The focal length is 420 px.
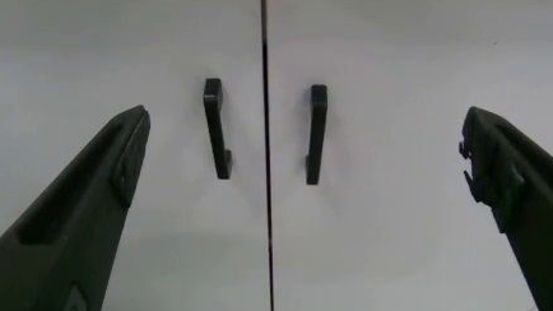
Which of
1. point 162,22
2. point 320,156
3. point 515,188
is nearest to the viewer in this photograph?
point 515,188

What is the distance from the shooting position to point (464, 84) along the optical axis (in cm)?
29.4

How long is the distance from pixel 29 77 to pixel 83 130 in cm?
6.0

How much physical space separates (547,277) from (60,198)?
0.330ft

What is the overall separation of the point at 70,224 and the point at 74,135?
306 millimetres

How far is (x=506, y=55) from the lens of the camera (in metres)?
0.276

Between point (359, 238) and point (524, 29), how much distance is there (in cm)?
26.6

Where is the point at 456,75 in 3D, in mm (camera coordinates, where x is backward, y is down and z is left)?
(-288, -56, -127)

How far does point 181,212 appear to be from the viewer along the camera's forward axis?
423mm

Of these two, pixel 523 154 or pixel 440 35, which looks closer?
pixel 523 154

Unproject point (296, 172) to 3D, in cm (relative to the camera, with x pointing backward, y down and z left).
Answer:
(-37.5, 1.5, -1.7)

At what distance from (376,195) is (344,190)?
1.23 inches

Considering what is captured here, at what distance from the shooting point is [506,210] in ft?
0.326

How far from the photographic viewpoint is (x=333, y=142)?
1.125 feet

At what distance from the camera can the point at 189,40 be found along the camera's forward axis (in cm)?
27.5

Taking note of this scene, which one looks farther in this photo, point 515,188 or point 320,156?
point 320,156

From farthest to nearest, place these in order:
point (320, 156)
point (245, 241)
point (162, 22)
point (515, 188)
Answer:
point (245, 241) > point (320, 156) > point (162, 22) > point (515, 188)

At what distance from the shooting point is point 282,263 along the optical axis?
0.496 meters

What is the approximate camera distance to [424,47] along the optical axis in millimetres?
272

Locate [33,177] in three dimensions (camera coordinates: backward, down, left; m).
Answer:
(-0.398, 0.021, 0.232)

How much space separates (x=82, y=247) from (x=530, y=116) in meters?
0.336

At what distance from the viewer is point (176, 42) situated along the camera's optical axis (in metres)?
0.277
